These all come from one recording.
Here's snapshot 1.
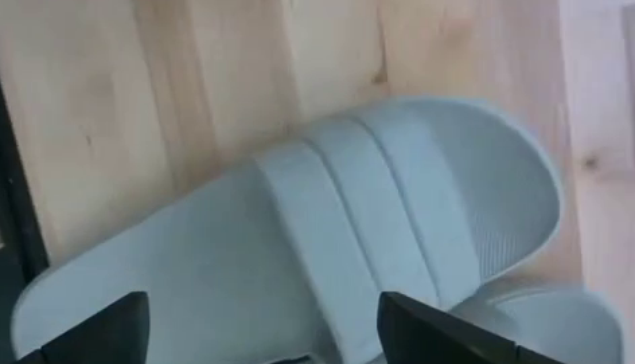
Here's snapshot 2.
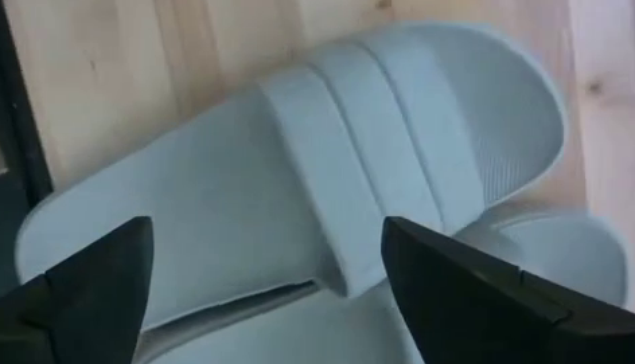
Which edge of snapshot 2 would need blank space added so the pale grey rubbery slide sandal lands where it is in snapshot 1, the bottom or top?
Top

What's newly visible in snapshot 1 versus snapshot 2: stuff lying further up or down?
Up

